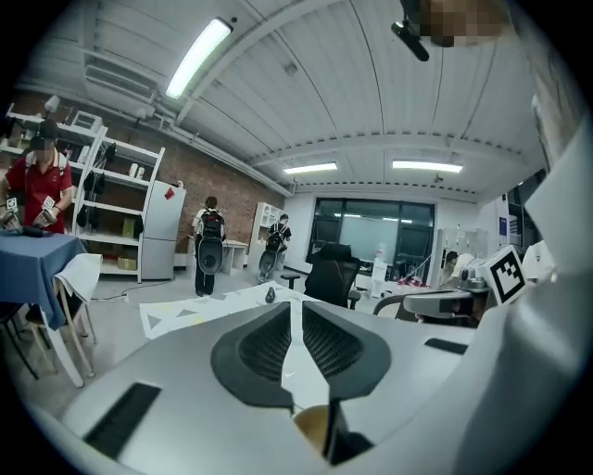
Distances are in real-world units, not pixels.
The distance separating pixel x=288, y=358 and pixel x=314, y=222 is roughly 4.50 m.
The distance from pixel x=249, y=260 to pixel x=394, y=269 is 4.03 m.
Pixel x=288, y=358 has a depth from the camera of 0.30 m.
